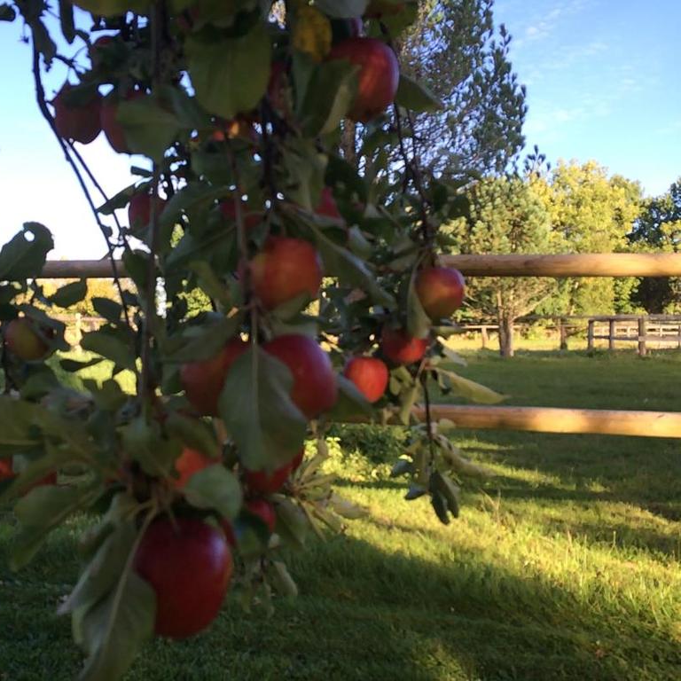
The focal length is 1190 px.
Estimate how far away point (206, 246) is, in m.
0.868
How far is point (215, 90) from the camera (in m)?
0.803
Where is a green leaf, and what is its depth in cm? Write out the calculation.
Location: (262, 410)
Edges: (249, 348), (273, 468)
Span in pixels = √((273 − 249)² + (468 − 348)²) = 122 px
Real span ≈ 7.4 cm
Depth = focal length × real span / span in pixels = 1190 × 7.4 / 122 = 72.2 cm
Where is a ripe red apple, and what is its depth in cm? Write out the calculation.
Location: (184, 573)
Edges: (181, 518), (188, 637)
Span in pixels = √((188 − 181)² + (637 − 518)²) = 119 px
Real span ≈ 7.4 cm
Depth = focal length × real span / span in pixels = 1190 × 7.4 / 119 = 74.0 cm
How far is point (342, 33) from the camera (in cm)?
97.4
